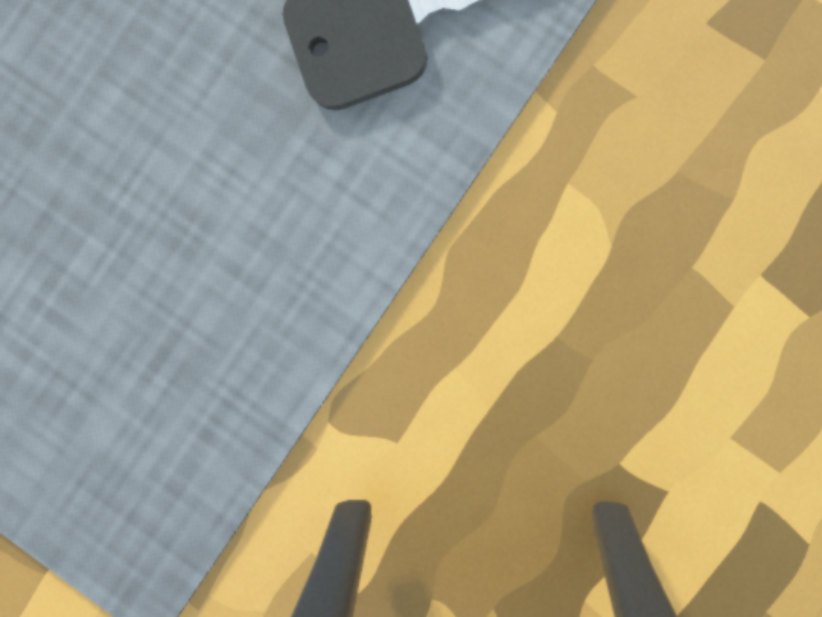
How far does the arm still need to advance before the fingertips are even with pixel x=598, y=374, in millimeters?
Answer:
About 13 millimeters.
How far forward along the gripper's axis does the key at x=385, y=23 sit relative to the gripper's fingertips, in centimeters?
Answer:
About 3.9 centimeters along the axis.
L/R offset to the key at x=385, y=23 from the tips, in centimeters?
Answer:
It's 1.8 centimeters left.
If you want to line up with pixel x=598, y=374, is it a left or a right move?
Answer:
Pretty sure it's right.
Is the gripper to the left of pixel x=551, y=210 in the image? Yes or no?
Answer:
yes
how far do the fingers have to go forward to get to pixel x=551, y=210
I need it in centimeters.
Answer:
About 2.7 centimeters.
